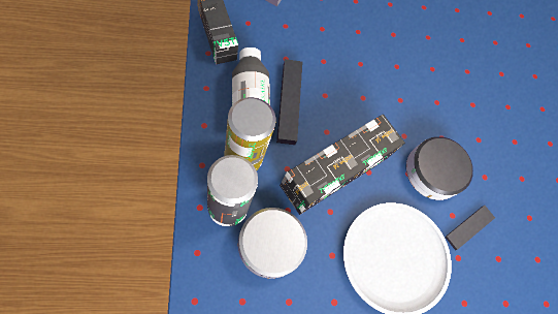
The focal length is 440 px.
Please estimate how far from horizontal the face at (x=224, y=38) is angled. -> 0°
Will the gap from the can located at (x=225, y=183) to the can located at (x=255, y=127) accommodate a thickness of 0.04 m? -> no
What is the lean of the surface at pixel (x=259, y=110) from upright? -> 90°
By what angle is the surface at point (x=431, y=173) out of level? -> 0°
